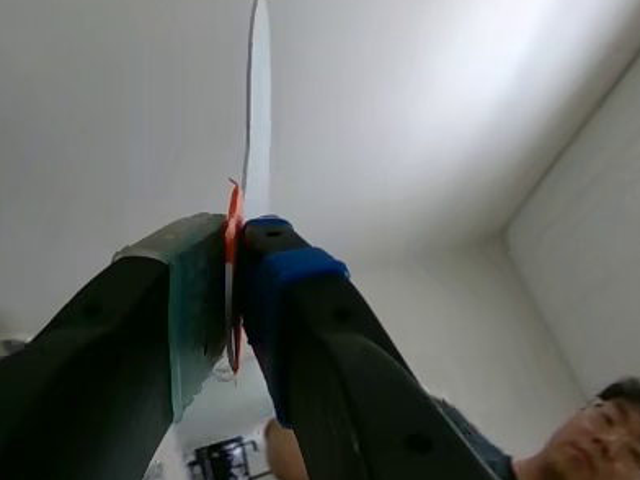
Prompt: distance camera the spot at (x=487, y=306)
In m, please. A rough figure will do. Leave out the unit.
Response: 2.5

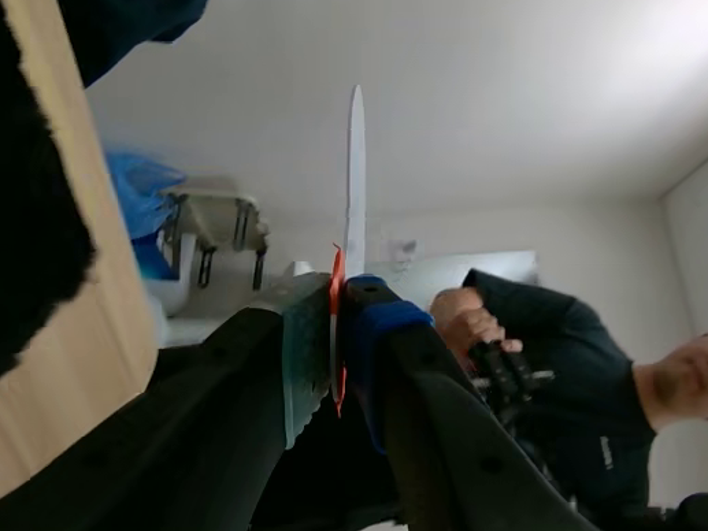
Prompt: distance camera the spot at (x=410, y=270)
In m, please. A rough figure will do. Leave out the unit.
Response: 2.4

